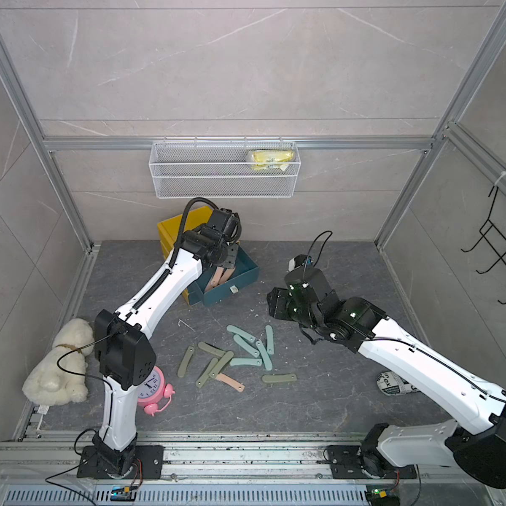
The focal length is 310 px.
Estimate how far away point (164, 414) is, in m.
0.827
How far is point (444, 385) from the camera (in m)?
0.433
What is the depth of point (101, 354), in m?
0.543
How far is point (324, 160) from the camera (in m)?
0.998
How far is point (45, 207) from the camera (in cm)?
99.6
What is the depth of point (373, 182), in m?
1.060
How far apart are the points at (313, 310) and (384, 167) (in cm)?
73.1
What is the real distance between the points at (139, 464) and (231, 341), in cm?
40.1
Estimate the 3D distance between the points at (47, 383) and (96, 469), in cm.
23.8
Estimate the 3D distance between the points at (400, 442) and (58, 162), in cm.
118.2
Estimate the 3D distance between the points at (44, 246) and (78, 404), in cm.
50.1
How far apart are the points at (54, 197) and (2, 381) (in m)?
0.599
